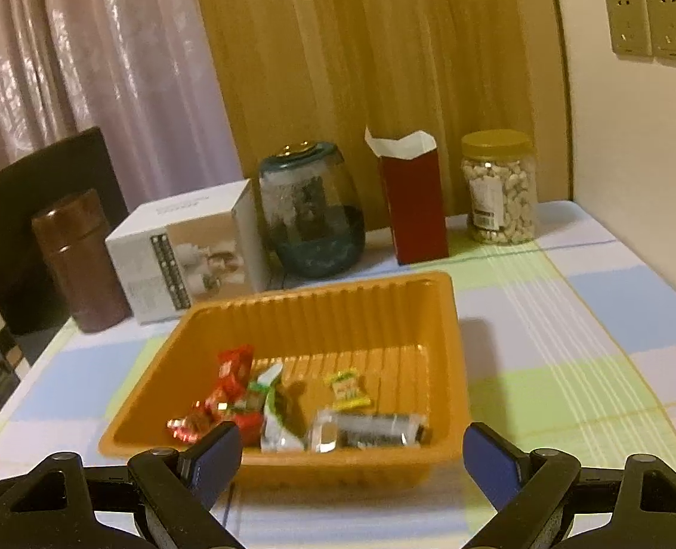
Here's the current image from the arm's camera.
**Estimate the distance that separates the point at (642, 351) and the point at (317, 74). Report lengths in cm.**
roughly 52.7 cm

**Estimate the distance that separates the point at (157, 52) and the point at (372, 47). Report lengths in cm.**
roughly 109.0 cm

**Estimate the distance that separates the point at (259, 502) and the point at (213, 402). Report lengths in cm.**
roughly 10.9 cm

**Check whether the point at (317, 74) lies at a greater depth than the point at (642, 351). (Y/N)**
Y

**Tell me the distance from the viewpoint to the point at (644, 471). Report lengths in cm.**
6.9 cm.

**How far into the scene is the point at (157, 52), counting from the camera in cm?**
The depth is 130.7 cm.

